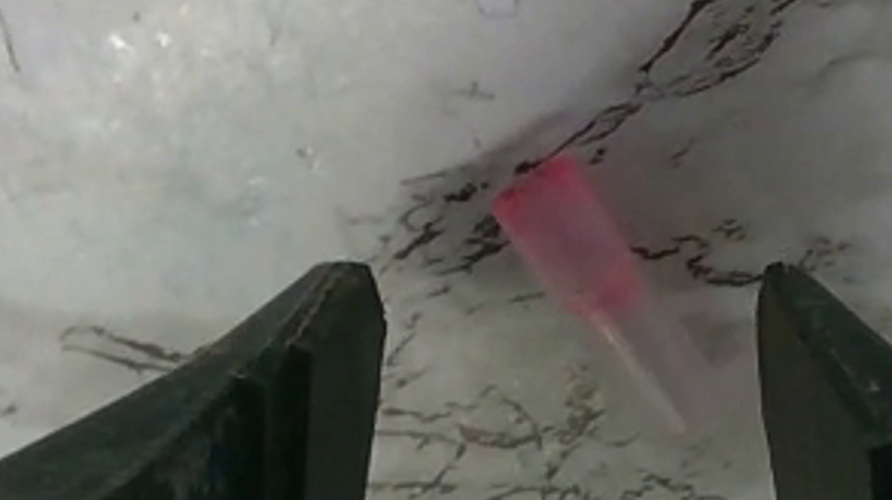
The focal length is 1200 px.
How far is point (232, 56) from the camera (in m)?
0.161
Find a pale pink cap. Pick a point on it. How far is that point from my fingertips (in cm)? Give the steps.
Where the fingertips would meet: at (562, 296), depth ≈ 14.9 cm
Pale pink cap: at (576, 251), depth ≈ 16.4 cm
Ahead = object depth - fingertip depth = 16.4 - 14.9 = 1.5 cm
Right of the fingertips ≈ 0.1 cm
Down from the fingertips ≈ -0.4 cm
Total distance = √(ahead² + right² + down²) = √(1.5² + 0.1² + (-0.4)²) = 1.6 cm
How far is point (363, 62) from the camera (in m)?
0.160
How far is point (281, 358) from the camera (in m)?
0.109
